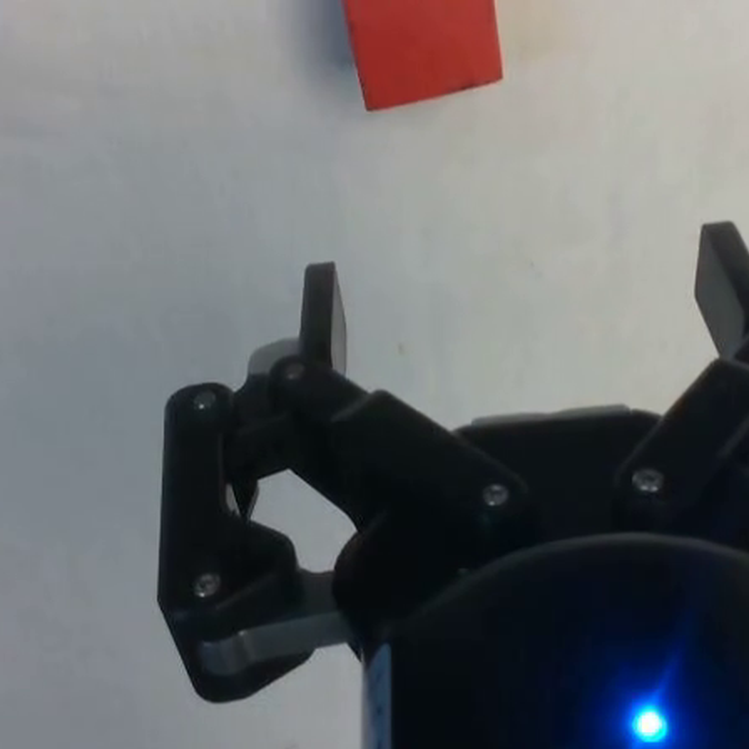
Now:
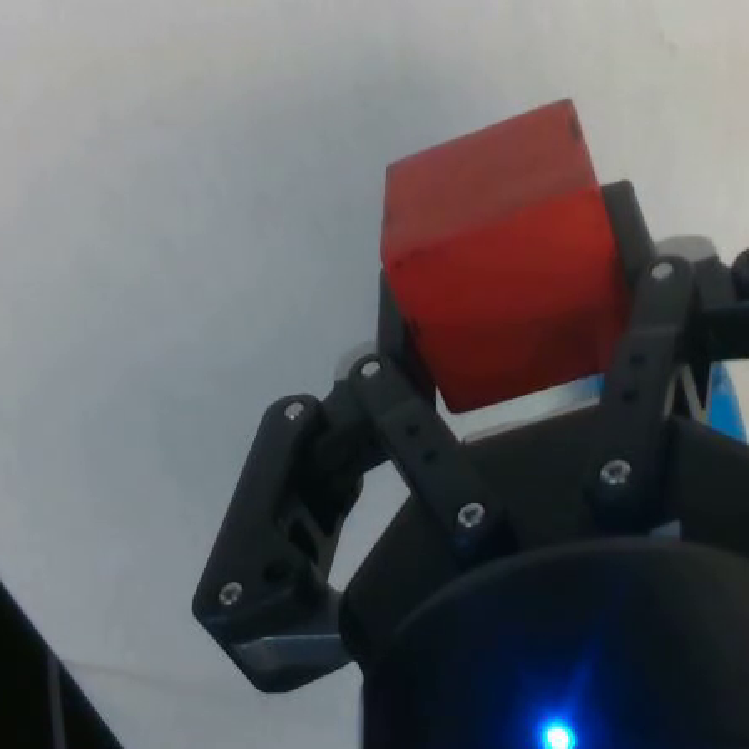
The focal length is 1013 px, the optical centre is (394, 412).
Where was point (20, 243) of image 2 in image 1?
out of view
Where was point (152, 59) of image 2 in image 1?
[115, 255]
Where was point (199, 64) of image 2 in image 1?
[156, 262]
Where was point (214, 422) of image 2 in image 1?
[122, 551]
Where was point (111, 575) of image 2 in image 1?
out of view
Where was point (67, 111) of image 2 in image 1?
[28, 290]
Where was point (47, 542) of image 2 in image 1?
out of view
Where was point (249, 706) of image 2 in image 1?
out of view
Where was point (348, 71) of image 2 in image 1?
[284, 275]
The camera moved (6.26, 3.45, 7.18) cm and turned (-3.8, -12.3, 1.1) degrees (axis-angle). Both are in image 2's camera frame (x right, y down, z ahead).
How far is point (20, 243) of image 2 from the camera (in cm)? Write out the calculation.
In image 1: out of view, so can't triangulate
Depth by eye ≈ 43.6 cm
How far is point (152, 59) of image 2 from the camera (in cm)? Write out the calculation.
In image 1: (115, 255)
Lens distortion: small
Without the rotation = (115, 255) rotated by (3.8, 12.3, -1.1) degrees = (334, 195)
Parallax in x = 334 - 152 = 182 px
Pixels from centre = 334 - 394 = -60 px
Depth = (focal length × move right - pixels from centre × move ahead) / parallax = (1013 × 6.26 - (-60) × 7.18) / 182 = (6341.38 - (-430.8)) / 182 = 6772.18 / 182 = 37.2 cm
